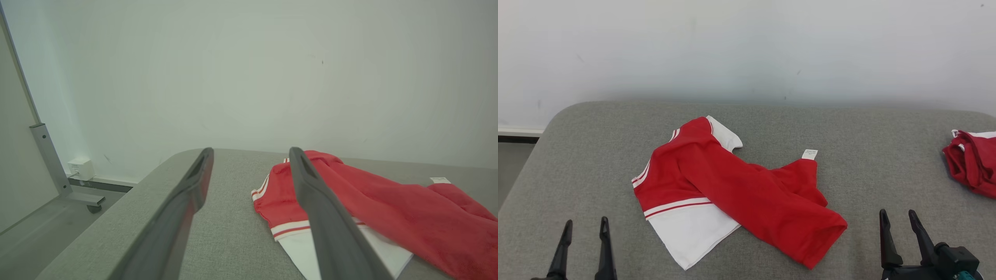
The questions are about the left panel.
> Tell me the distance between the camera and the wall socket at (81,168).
80.2 centimetres
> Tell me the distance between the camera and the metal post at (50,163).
66.7 centimetres
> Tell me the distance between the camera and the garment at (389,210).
25.7 centimetres
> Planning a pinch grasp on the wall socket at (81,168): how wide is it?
10.1 centimetres
